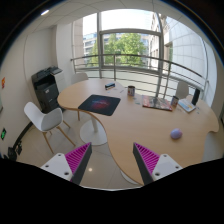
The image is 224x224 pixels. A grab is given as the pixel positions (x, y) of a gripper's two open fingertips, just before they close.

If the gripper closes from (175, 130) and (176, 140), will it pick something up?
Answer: Yes

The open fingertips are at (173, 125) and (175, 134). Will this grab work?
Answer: No

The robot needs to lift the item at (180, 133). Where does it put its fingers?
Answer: [[172, 130], [178, 139]]

